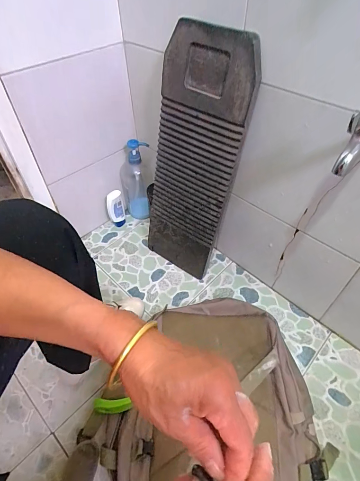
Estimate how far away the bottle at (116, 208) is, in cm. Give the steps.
Edges: (113, 190), (120, 226)
Physical size ~ 11.1 cm
Size in pixels = sqrt((120 - 113)**2 + (226 - 190)**2) = 37 px
Focal length ~ 290 px
Depth = focal length * physical size / size in pixels = 290 * 11.1 / 37 = 87.0 cm
